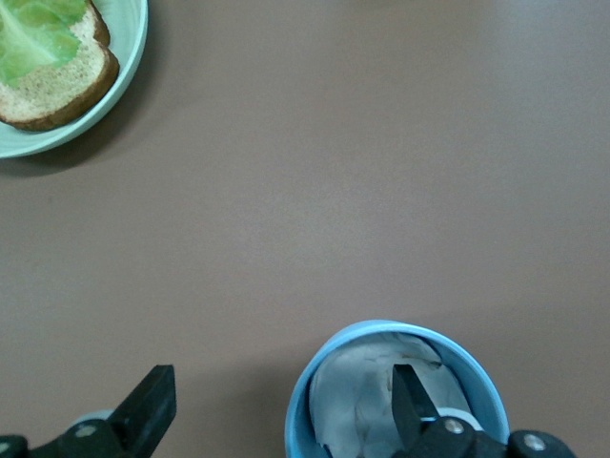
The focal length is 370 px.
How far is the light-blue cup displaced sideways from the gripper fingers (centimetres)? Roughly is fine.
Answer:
9 centimeters to the right.
